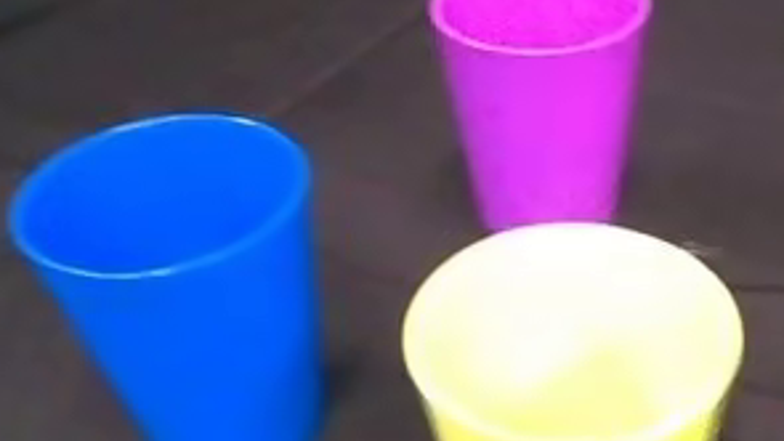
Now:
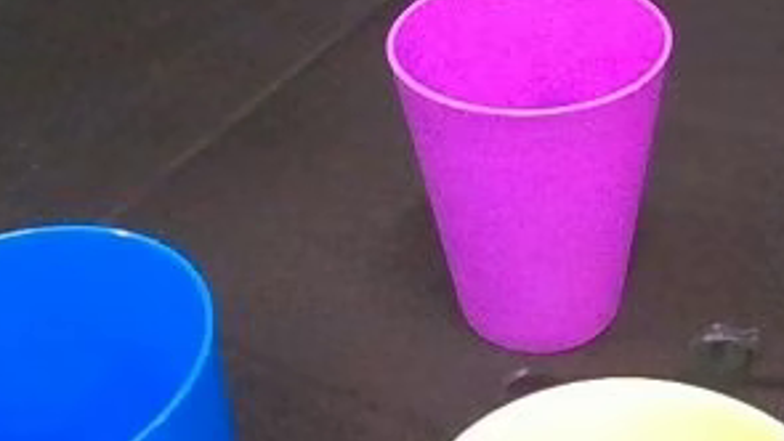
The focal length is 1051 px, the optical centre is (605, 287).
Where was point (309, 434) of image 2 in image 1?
[363, 310]
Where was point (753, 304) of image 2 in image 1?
[720, 230]
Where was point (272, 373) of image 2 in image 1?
[335, 268]
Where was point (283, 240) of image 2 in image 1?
[345, 176]
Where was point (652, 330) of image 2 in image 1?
hidden
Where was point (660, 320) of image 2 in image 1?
hidden
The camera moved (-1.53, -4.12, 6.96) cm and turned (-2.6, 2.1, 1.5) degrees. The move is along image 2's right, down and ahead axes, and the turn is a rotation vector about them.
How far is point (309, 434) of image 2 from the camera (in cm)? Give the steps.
In image 1: (363, 310)
Lens distortion: small
Corrected for the turn = (363, 310) rotated by (2.6, -2.1, -1.5) degrees = (322, 269)
Parallax in y = 269 − 434 = -165 px
Pixels from centre = 269 − 287 = -18 px
Depth = (focal length × move down − pixels from centre × move ahead) / parallax = (1051 × (-4.12) − (-18) × 6.96) / (-165) = (-4330.12 − (-125.28)) / (-165) = -4204.84 / (-165) = 25.5 cm
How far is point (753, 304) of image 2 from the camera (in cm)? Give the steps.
In image 1: (720, 230)
Lens distortion: small
Corrected for the turn = (720, 230) rotated by (2.6, -2.1, -1.5) degrees = (679, 180)
Parallax in y = 180 − 304 = -124 px
Pixels from centre = 180 − 287 = -107 px
Depth = (focal length × move down − pixels from centre × move ahead) / parallax = (1051 × (-4.12) − (-107) × 6.96) / (-124) = (-4330.12 − (-744.72)) / (-124) = -3585.4 / (-124) = 28.9 cm
